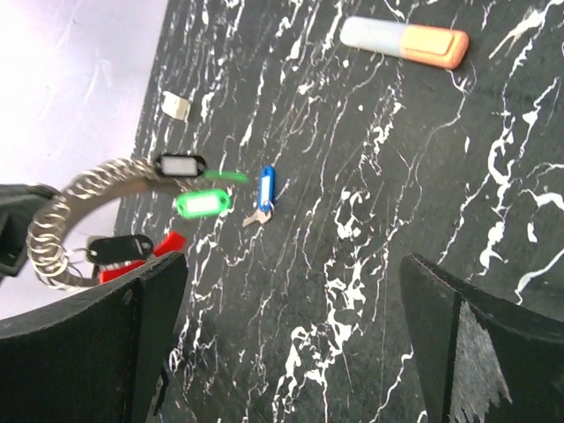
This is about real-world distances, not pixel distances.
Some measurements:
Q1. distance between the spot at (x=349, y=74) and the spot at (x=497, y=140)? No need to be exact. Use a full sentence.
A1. Measured in 3D, the distance from the spot at (x=349, y=74) to the spot at (x=497, y=140) is 0.15 m.

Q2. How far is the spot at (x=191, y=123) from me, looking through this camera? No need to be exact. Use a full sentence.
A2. The distance between the camera and the spot at (x=191, y=123) comes out to 0.57 m.

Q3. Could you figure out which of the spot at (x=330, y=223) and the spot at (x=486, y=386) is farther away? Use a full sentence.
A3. Of the spot at (x=330, y=223) and the spot at (x=486, y=386), the more distant from the viewpoint is the spot at (x=330, y=223).

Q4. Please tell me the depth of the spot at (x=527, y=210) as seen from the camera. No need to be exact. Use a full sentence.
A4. Seen from the camera, the spot at (x=527, y=210) lies at a depth of 0.21 m.

